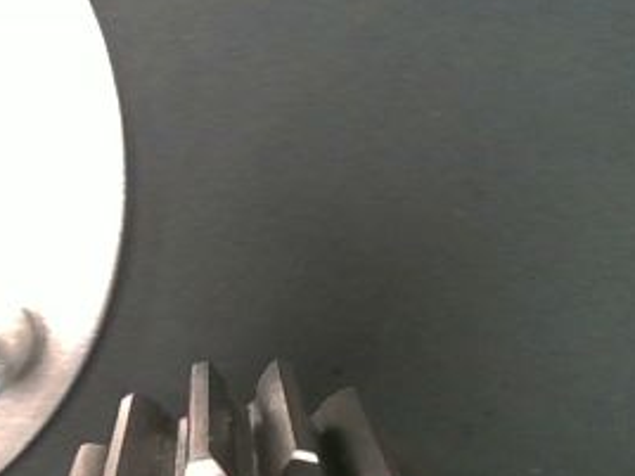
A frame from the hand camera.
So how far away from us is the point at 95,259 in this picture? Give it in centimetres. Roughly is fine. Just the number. 14
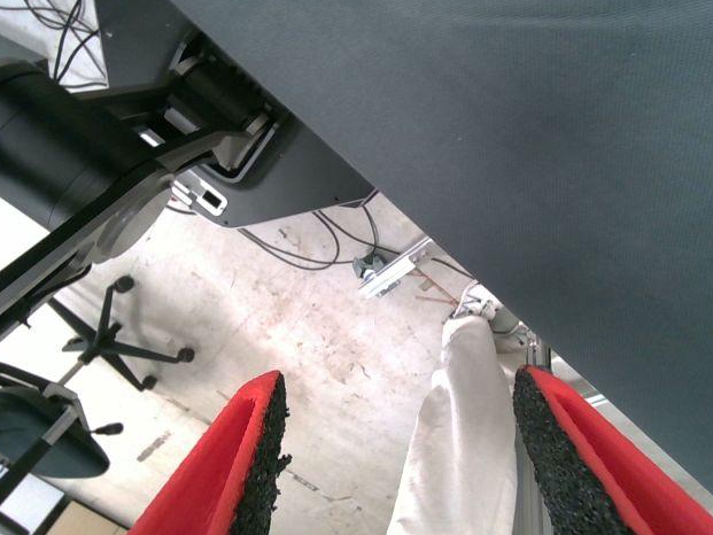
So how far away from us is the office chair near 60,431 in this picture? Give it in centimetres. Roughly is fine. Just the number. 153
